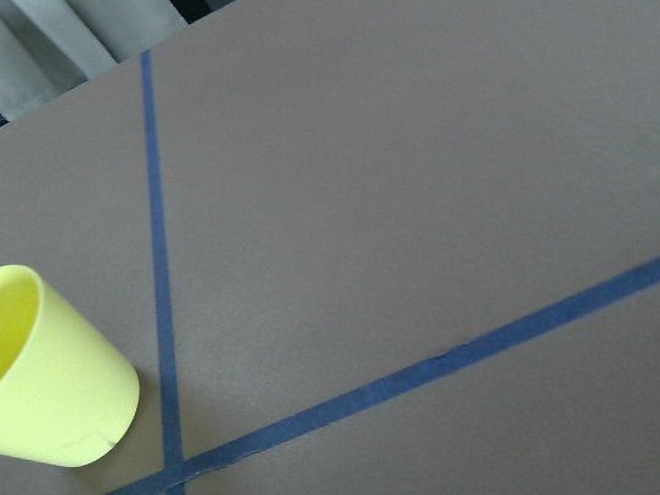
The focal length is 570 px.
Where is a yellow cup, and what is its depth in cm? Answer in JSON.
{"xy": [32, 386], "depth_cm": 22.3}
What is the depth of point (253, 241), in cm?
32.9
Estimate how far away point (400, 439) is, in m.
0.23
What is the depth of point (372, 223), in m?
0.30
